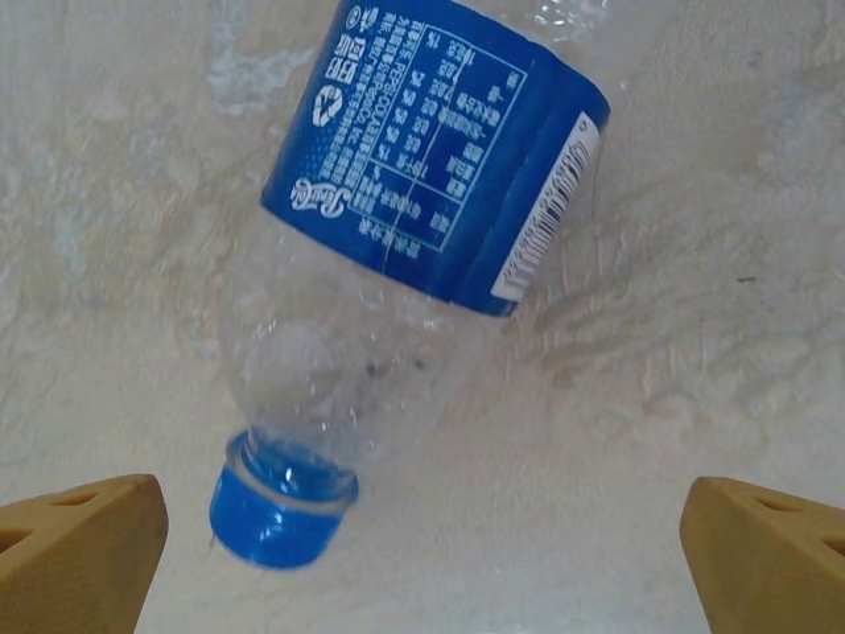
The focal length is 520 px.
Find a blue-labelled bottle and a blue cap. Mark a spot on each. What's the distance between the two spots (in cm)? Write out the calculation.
Blue-labelled bottle: pixel (446, 126), depth ≈ 7.9 cm
Blue cap: pixel (280, 531), depth ≈ 11.0 cm
Gap in the image plane ≈ 8.2 cm
Depth gap = 11.0 - 7.9 = 3.1 cm
Distance = √(gap in the image plane² + depth gap²) = √(8.2² + 3.1²) = 8.8 cm
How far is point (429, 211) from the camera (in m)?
0.082
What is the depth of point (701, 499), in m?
0.088
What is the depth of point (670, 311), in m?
0.125
